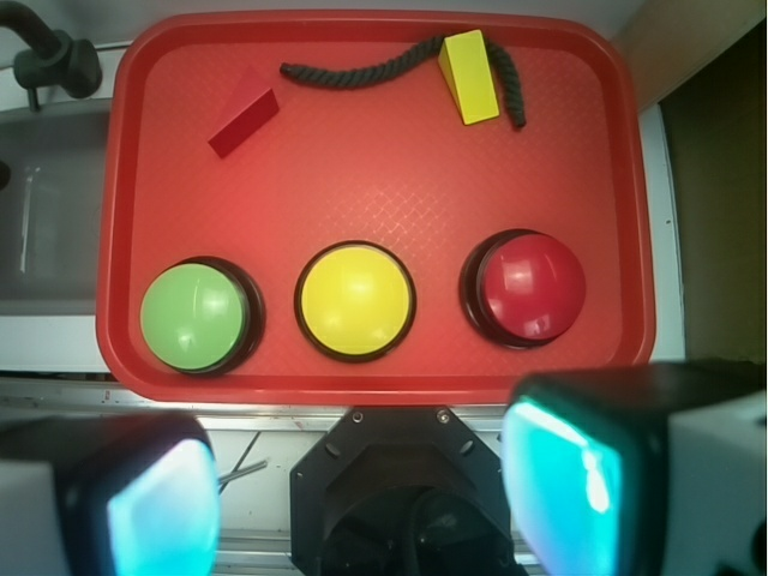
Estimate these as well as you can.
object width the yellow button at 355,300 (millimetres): 80
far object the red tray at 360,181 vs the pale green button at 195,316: red tray
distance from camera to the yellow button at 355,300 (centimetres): 26.2
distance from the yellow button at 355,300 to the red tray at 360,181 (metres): 0.099
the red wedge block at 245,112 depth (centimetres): 27.8
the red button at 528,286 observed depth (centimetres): 26.8
